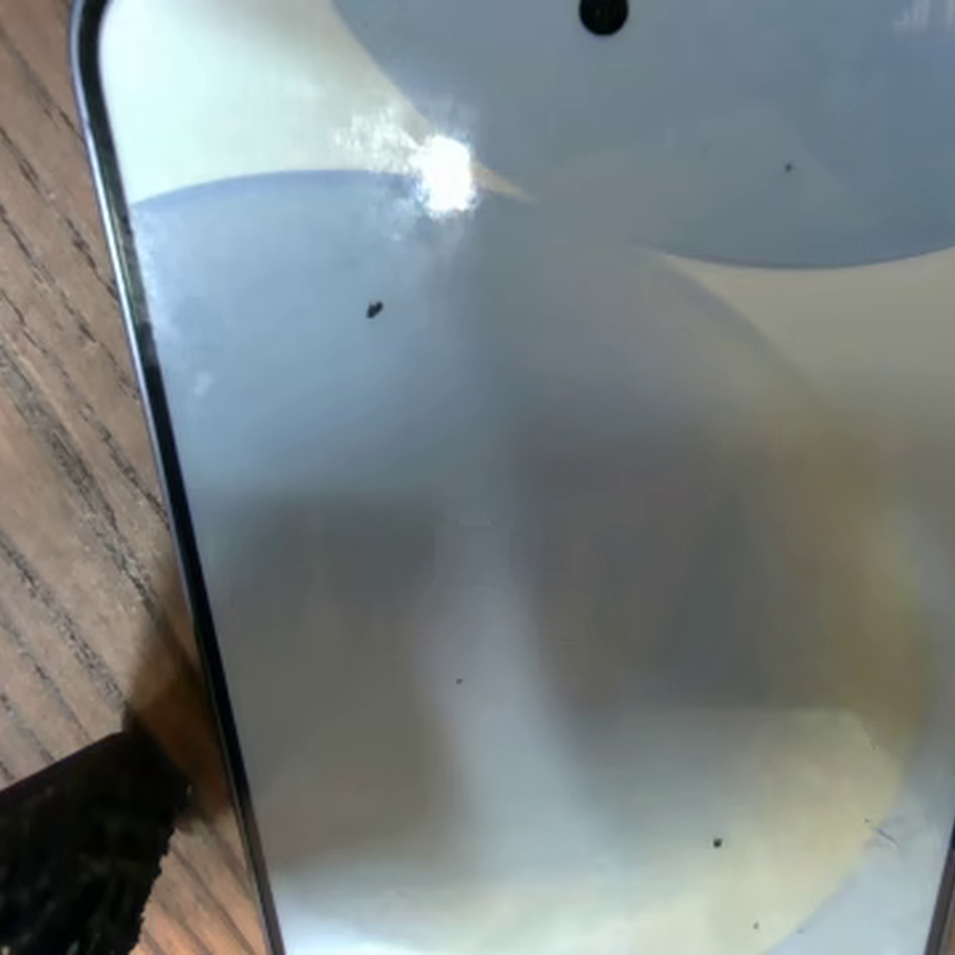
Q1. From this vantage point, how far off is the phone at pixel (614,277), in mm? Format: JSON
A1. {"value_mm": 73}

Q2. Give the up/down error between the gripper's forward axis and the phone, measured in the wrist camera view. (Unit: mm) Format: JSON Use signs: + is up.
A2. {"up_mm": 55}

